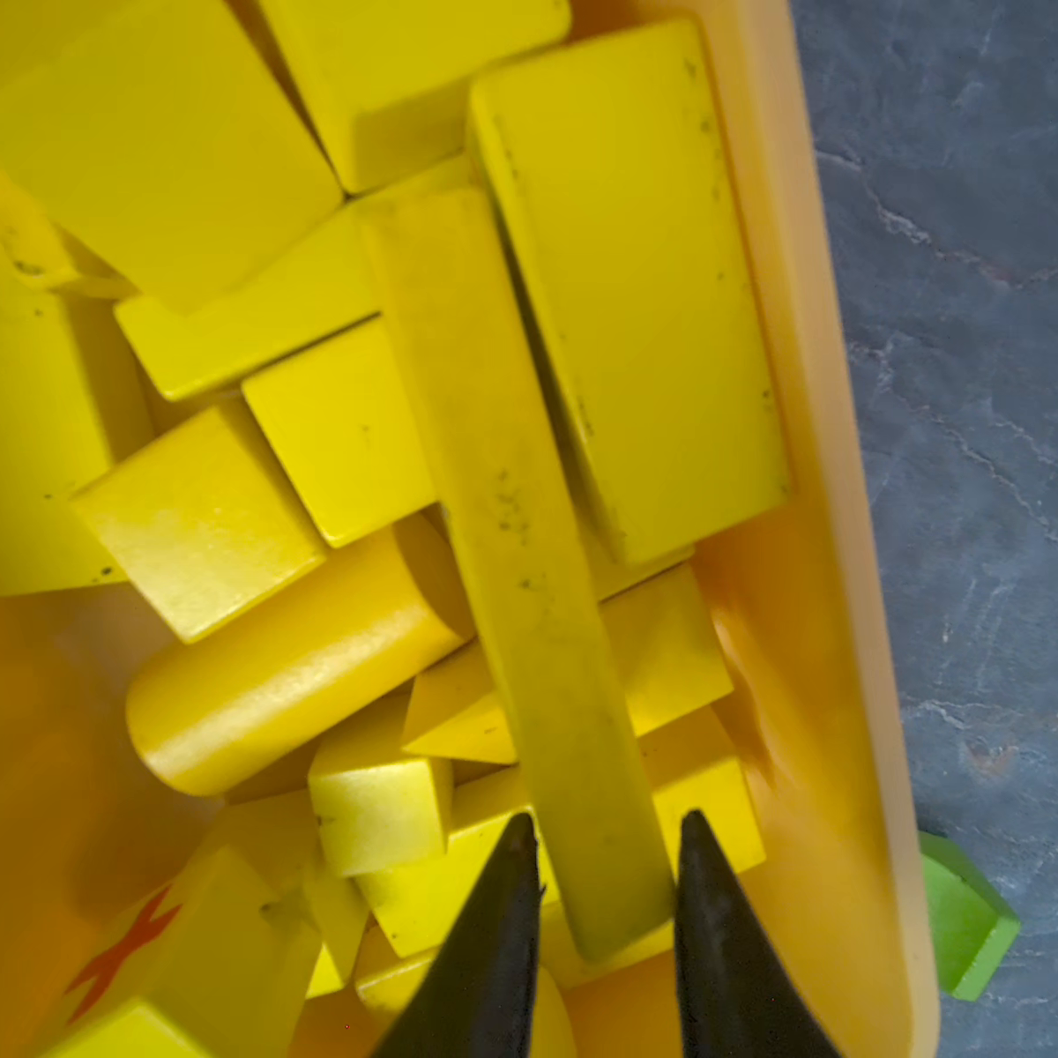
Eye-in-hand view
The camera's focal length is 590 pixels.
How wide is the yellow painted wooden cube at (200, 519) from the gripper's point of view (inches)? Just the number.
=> 1.2
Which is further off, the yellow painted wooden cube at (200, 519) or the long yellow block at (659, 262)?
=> yellow painted wooden cube
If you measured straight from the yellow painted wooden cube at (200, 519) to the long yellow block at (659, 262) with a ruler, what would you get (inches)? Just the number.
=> 3.4
